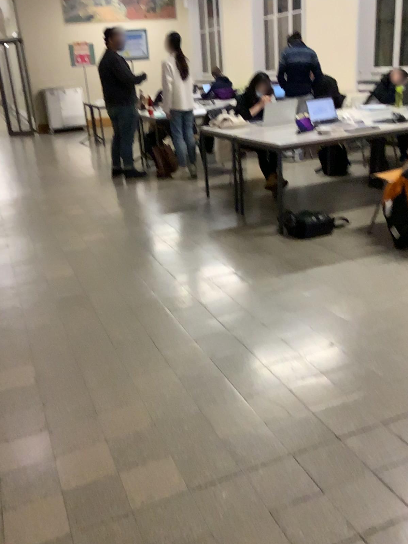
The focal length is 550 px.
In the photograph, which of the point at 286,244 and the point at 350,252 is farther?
the point at 286,244

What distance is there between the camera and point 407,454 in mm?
1941

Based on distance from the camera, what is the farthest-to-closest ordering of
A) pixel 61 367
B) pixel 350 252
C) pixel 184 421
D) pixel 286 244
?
pixel 286 244 > pixel 350 252 > pixel 61 367 > pixel 184 421

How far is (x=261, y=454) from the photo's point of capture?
200 cm

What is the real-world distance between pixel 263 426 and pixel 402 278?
1.74 meters

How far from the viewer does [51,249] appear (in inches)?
179

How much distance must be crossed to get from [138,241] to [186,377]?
7.24 feet

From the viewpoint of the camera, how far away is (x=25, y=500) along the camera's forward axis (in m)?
1.87

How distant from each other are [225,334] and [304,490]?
1175mm

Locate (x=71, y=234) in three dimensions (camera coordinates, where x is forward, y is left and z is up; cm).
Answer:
(492, 119, 34)

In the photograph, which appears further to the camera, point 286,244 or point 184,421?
point 286,244

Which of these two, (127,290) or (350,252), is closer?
(127,290)

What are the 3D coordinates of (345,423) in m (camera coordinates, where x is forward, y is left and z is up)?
(2.12, -0.56, -0.60)

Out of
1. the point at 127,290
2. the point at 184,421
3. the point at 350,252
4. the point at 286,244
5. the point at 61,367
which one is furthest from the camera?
the point at 286,244

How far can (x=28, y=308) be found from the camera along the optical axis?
3.44 m

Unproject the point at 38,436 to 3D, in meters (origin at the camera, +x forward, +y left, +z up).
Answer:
(2.20, 0.67, -0.66)

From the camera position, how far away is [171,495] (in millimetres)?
1842

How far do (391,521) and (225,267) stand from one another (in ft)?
7.72

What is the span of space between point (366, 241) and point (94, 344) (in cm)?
228

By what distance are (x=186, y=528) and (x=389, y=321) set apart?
1664 mm

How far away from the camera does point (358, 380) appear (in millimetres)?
2393

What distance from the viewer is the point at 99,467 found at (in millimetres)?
2003

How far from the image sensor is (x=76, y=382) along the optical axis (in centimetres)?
257
